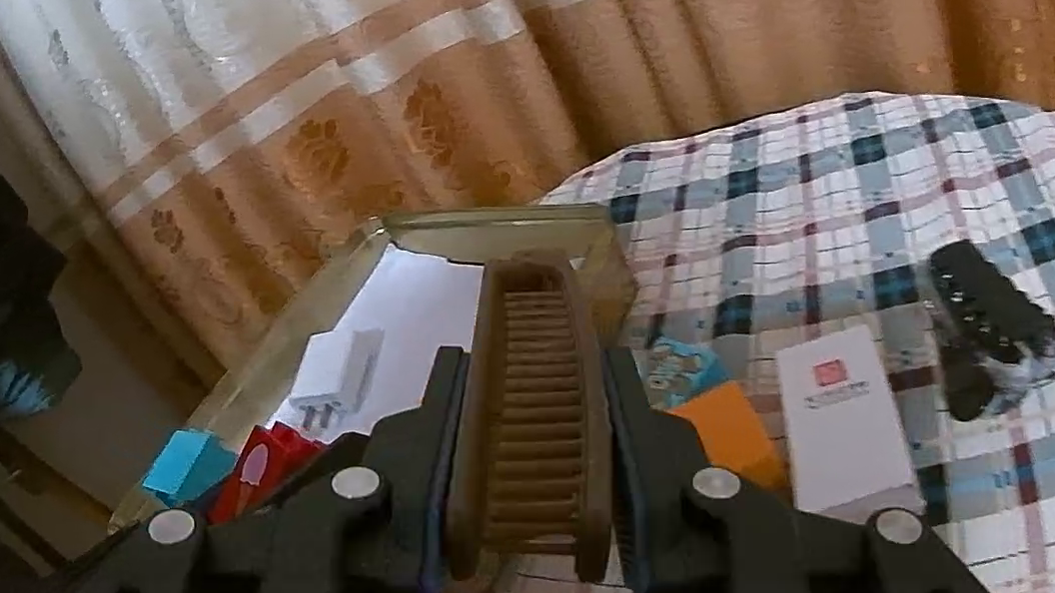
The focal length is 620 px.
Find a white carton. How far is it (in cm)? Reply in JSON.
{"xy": [840, 417], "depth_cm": 18.5}
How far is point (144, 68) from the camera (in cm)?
66.4
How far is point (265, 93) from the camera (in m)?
0.636
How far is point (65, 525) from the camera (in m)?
0.716
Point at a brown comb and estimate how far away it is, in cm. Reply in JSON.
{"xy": [529, 485], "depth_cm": 8.6}
